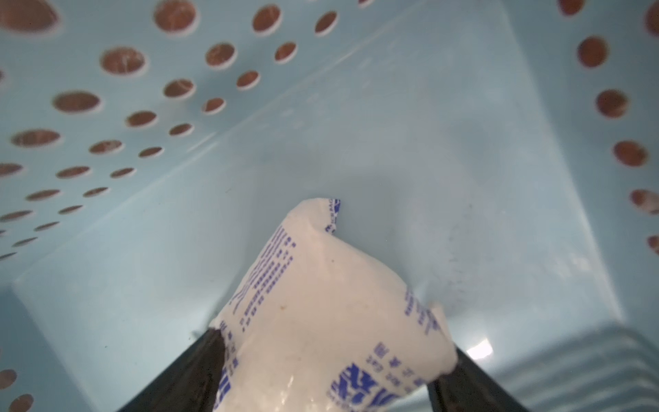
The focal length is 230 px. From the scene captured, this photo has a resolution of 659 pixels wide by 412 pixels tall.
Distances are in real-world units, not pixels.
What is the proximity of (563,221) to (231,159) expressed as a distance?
140mm

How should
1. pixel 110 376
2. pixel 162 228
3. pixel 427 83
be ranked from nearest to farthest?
pixel 427 83, pixel 162 228, pixel 110 376

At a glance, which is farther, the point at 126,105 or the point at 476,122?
the point at 476,122

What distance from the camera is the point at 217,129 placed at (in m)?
0.100

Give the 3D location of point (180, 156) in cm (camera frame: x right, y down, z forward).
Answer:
(-6.3, -2.1, 10.4)

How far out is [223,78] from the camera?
7.6cm

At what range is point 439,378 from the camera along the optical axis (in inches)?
3.13

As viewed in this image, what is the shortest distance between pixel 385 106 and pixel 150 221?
121 mm

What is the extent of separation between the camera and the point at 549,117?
0.087 meters

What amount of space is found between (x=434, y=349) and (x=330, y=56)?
101mm

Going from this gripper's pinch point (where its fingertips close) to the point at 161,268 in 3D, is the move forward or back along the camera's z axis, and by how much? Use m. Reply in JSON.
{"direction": "forward", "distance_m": 0.024}

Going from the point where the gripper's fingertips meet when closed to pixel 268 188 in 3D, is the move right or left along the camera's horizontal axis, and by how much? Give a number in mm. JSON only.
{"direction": "left", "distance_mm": 25}

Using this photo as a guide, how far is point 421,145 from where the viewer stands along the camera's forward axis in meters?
0.094

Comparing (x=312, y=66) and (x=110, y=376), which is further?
(x=110, y=376)

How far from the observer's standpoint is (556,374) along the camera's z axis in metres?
0.103

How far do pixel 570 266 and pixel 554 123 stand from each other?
55mm

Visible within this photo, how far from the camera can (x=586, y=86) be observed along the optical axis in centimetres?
8.3

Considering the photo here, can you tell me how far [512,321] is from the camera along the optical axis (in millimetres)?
101

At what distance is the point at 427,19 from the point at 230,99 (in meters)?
0.079

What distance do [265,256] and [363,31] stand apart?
90 mm

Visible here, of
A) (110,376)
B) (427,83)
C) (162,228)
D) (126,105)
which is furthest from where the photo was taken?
(110,376)

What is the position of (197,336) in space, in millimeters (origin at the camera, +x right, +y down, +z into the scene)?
(-67, 64, 124)

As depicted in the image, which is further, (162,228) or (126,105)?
(162,228)

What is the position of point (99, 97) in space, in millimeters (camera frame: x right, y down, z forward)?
(-59, -27, 61)

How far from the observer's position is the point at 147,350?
0.426 feet

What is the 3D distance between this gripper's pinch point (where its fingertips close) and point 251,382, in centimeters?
3.0

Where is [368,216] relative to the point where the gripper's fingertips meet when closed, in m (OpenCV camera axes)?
(0.020, -0.047, 0.007)
